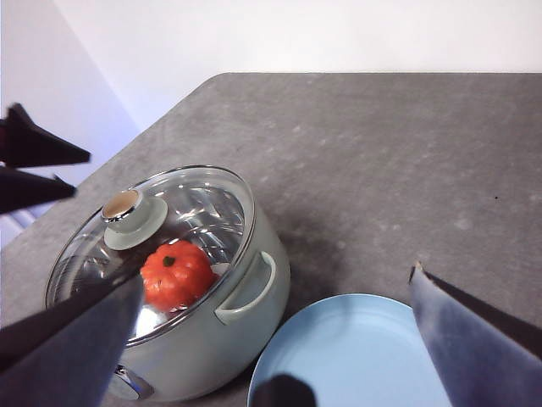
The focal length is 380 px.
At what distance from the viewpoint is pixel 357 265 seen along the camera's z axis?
465 millimetres

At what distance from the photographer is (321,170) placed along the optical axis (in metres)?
0.618

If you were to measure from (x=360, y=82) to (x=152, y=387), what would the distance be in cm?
65.2

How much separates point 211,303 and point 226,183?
0.543 feet

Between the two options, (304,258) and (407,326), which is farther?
(304,258)

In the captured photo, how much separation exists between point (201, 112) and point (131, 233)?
24.07 inches

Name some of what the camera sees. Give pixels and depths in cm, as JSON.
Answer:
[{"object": "plate", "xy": [356, 357], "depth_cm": 38.7}, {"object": "pumpkin", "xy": [175, 275], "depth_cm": 41.5}]

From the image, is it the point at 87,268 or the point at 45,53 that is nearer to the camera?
the point at 87,268

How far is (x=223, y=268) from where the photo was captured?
518 millimetres

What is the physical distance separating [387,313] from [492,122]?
0.350 metres

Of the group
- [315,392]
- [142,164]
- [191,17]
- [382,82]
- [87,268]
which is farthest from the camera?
[191,17]

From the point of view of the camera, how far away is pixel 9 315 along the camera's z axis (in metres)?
0.625

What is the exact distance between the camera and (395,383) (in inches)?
14.11

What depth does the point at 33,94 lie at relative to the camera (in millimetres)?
1186

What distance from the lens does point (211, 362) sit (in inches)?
14.19

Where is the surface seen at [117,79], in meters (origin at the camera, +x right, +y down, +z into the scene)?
(-0.596, -0.457, 1.424)

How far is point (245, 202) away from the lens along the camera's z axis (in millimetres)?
414

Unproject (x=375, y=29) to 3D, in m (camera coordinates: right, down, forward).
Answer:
(0.184, -0.326, 0.722)
